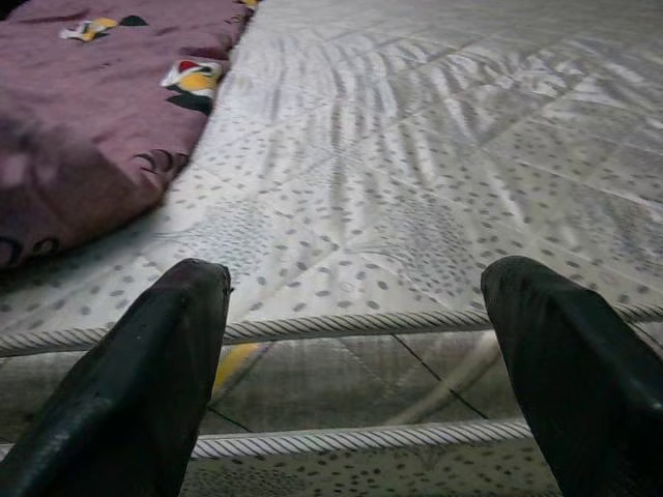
- How far into the scene is pixel (267, 368), counting from the camera? Write numbers in words.
- Twenty-five centimetres
- From the camera's point of view, which is nearer: pixel (157, 346) or pixel (408, 433)?
- Pixel (157, 346)
- Could you tell me how far apart pixel (256, 455) and pixel (408, 433) really are? Write numbers in words.
- Ten centimetres
- How much farther away does pixel (401, 22) sit than pixel (202, 481)? Write numbers in words.
- Fifty centimetres
- the depth at pixel (256, 455)? Write numbers in words.
- Twenty-seven centimetres
- How far is pixel (157, 346) away from pixel (525, 77)? Write numbers in words.
- Sixty-two centimetres
